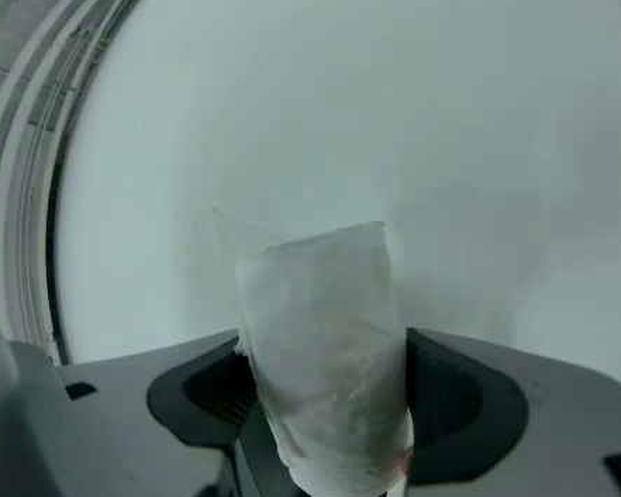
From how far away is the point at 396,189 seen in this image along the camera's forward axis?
0.171m

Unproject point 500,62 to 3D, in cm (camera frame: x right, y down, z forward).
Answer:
(19.9, -19.1, 12.1)

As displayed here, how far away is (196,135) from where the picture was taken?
10.41 inches

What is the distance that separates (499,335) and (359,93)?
26.6 cm

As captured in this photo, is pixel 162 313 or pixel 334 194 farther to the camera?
pixel 162 313

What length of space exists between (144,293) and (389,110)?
1.398ft

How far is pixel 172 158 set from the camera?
0.927ft

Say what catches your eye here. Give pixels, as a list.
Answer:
- new white paper roll (323,355)

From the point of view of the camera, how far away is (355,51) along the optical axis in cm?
18.0

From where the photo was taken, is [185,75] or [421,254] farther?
[185,75]

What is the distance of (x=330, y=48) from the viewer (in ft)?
0.627

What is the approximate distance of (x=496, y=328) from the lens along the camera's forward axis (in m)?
0.139

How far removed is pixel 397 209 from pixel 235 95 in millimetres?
260

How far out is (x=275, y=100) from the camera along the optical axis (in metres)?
0.217

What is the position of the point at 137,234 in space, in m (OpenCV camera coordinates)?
(-0.293, -0.016, 0.310)

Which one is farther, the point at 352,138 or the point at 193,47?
the point at 193,47

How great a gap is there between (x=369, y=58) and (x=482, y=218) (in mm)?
206

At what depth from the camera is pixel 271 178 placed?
0.709 feet
